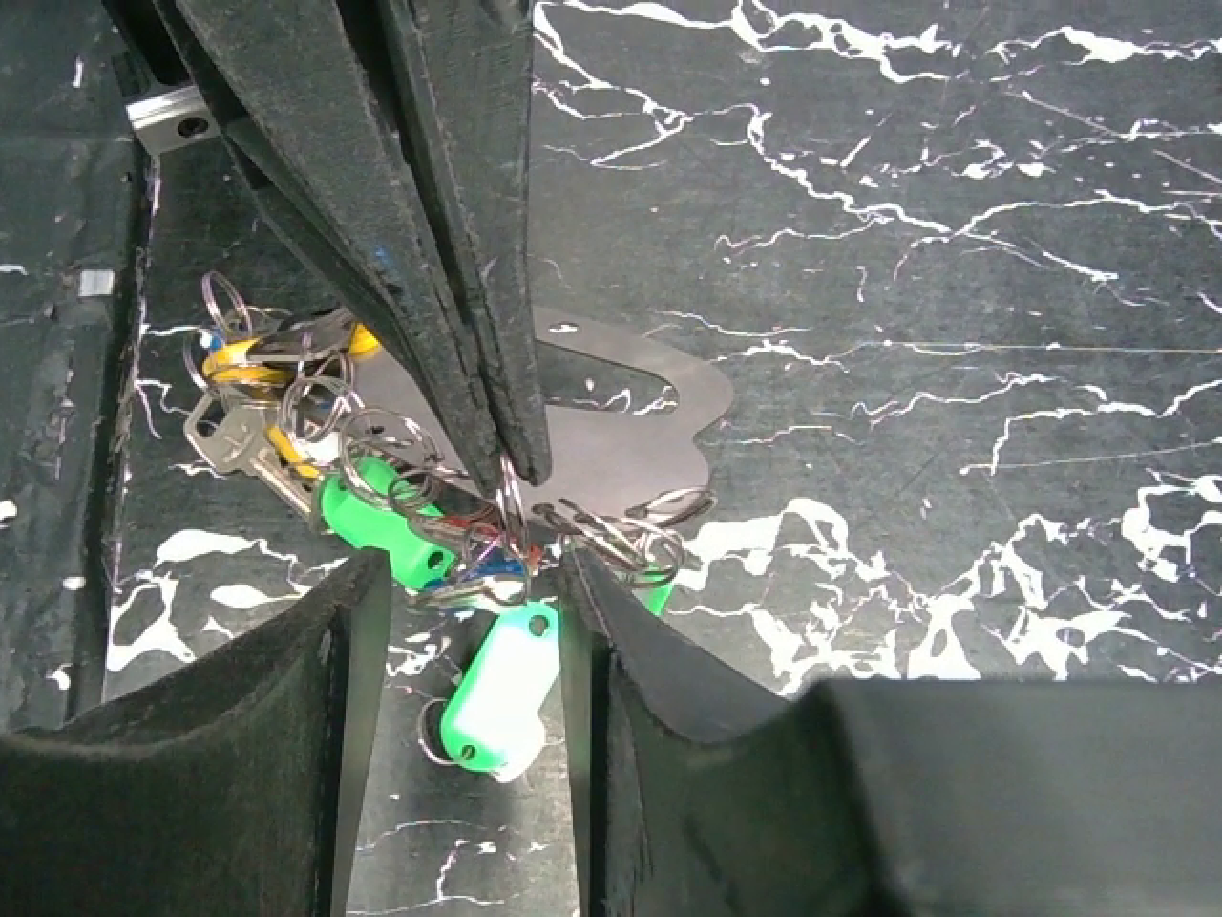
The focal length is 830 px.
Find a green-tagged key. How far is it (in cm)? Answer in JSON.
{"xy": [491, 730], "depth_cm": 22.1}
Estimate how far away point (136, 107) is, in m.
0.150
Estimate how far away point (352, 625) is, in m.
0.110
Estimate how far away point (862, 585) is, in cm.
24.9
